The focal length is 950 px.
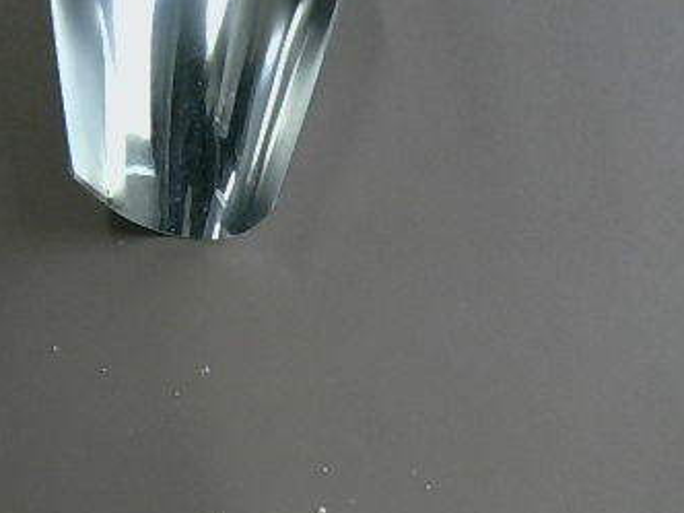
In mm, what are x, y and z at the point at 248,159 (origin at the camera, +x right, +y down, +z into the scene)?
(-30, -31, 322)

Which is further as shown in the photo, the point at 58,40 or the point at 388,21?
the point at 388,21

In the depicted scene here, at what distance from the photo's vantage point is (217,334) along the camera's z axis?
0.339 m

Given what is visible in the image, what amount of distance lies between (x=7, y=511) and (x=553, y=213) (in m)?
0.219

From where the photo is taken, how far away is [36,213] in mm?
348

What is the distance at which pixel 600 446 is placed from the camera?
326 millimetres

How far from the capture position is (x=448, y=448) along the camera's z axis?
330 millimetres

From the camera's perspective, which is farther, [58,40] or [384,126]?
[384,126]

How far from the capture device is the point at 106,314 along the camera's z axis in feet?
1.124

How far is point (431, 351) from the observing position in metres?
0.334

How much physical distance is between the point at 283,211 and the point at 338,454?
0.088 metres

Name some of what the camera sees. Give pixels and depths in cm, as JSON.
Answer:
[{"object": "scoop", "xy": [198, 38], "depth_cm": 32.5}]

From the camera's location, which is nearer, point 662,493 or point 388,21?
point 662,493

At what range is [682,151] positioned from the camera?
1.098 feet

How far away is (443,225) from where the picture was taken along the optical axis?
0.338 meters

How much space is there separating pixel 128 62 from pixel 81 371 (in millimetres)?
107

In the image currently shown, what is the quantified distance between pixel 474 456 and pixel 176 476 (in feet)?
0.345

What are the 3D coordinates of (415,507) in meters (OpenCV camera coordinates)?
(0.026, 0.088, 0.329)
